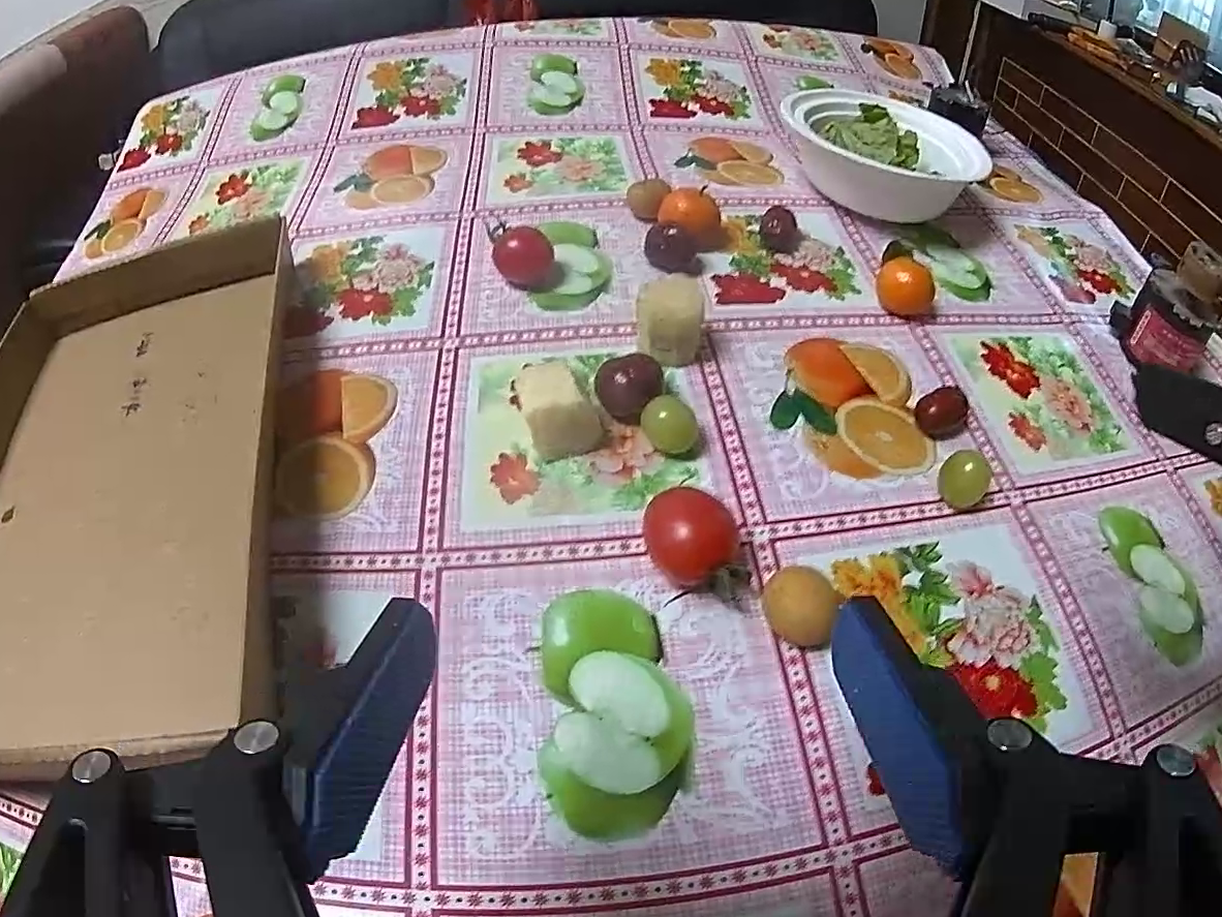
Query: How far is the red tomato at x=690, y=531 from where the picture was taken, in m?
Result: From where the picture was taken, the red tomato at x=690, y=531 is about 0.204m away.
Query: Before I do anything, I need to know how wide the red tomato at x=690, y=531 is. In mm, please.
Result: To grasp the red tomato at x=690, y=531, the gripper must open about 30mm.
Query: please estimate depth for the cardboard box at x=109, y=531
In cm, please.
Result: The distance from the camera to the cardboard box at x=109, y=531 is 20.9cm.
